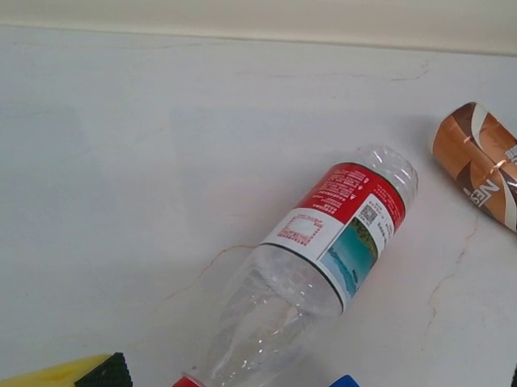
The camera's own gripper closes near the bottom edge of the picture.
How far from the tips of my gripper is the crushed brown bottle near column 506, row 184? A rough figure will do.
Answer: I estimate 27 cm.
how far forward must the claw go to be level with the red-label bottle near column 312, row 278
A rough figure will do.
Answer: Around 12 cm forward.
Determine whether the gripper is lined up with the red-label bottle near column 312, row 278 to a tolerance of 3 cm.
Answer: No
